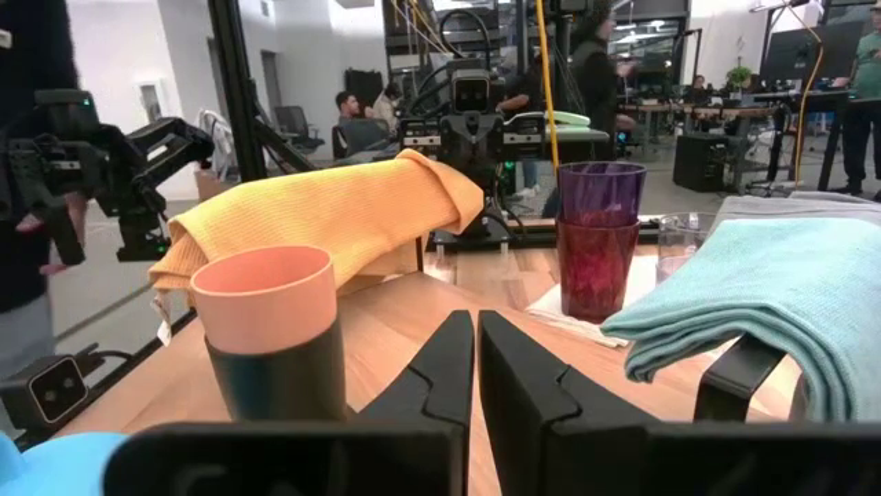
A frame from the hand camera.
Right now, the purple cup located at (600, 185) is 40 centimeters from the gripper tips.
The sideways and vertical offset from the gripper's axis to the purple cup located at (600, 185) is 16 centimeters to the right and 4 centimeters down.
